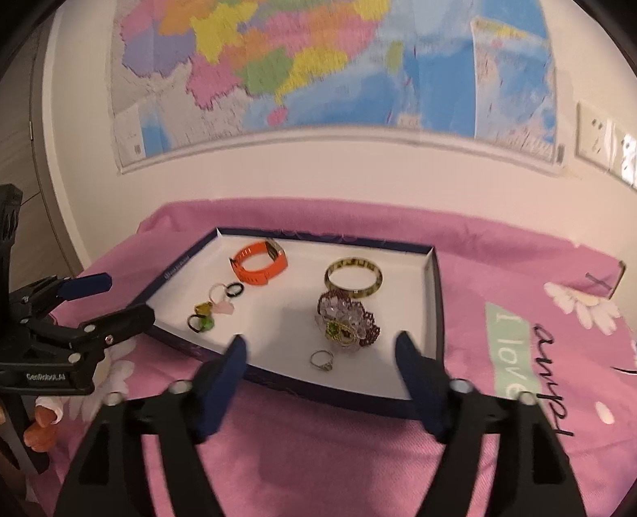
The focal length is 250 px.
The point at (242, 417) has a depth from the camera of 14.9 cm.
A string stretched from the point at (172, 126) to the point at (385, 241) would measure 45.8 cm.
Between the point at (403, 361) and the point at (380, 277), the greater distance from the camera belongs to the point at (380, 277).
The photo places the point at (385, 241) at a depth of 28.2 cm.
